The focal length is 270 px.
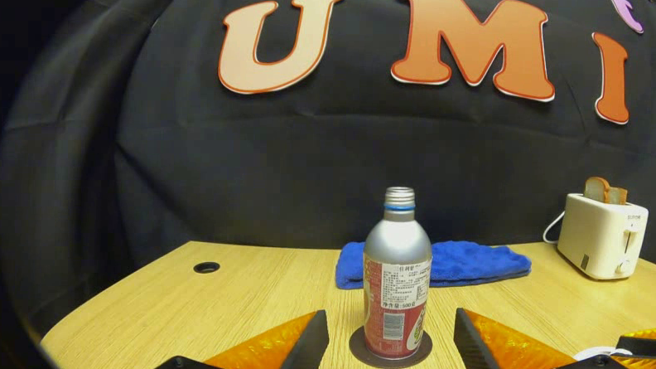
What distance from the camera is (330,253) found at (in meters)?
0.514

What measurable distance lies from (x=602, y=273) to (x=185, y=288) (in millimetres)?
715

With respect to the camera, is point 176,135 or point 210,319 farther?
point 176,135

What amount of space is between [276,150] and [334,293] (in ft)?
1.048

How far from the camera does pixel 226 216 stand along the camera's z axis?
0.563 m

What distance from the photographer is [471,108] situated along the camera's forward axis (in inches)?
16.87

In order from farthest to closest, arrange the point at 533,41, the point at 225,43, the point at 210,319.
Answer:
the point at 225,43 > the point at 533,41 > the point at 210,319

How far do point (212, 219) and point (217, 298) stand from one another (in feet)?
0.907

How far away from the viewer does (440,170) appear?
1.535 ft

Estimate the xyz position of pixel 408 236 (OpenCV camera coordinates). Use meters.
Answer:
(0.059, 0.044, 0.184)

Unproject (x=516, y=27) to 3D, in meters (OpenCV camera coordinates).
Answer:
(0.370, -0.405, 0.367)

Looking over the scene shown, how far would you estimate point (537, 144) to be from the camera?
425mm

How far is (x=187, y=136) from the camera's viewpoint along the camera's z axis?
54.7 cm

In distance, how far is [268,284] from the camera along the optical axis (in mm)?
382

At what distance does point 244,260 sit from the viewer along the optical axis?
18.88 inches

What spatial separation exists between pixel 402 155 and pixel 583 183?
1.464ft

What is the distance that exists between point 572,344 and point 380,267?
251 millimetres

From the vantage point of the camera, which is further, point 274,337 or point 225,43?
point 225,43

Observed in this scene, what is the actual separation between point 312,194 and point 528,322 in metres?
0.442

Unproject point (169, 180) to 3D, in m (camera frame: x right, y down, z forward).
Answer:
(-0.395, -0.020, 0.570)

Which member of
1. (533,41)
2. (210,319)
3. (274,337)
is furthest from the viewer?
(533,41)

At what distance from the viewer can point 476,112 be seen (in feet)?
1.407

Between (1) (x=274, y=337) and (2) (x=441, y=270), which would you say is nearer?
(1) (x=274, y=337)
